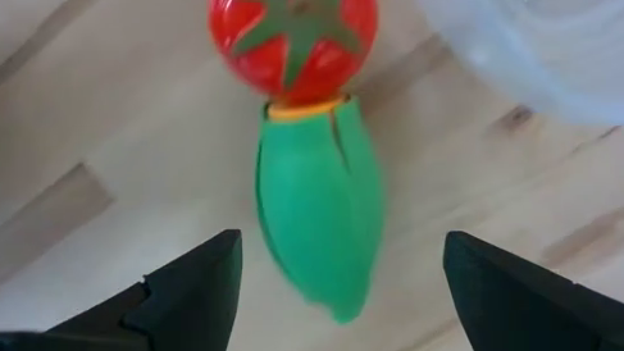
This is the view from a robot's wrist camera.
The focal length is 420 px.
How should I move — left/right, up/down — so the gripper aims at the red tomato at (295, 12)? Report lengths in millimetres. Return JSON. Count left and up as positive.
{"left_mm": 14, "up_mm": 59}
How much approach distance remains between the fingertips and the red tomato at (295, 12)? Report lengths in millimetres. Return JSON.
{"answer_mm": 29}
